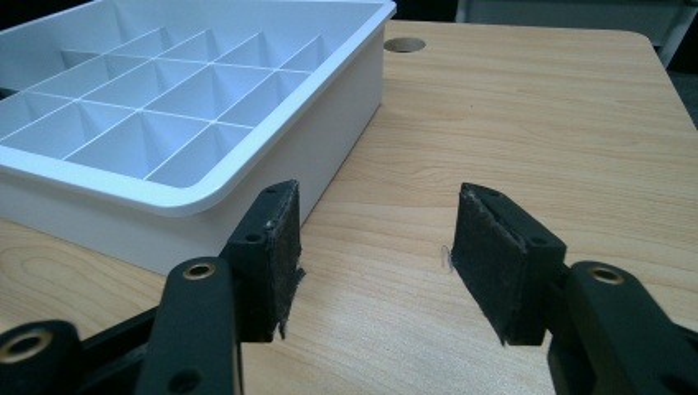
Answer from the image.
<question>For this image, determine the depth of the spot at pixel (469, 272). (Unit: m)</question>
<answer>0.095 meters</answer>
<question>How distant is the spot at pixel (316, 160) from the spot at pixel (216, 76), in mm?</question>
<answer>129 millimeters</answer>
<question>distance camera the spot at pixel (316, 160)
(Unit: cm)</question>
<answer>21.7 centimeters</answer>
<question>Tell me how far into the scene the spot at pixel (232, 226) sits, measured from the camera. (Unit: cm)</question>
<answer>15.3 centimeters</answer>
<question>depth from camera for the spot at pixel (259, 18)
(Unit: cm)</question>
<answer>31.8 centimeters</answer>
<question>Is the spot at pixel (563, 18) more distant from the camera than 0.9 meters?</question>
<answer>yes</answer>
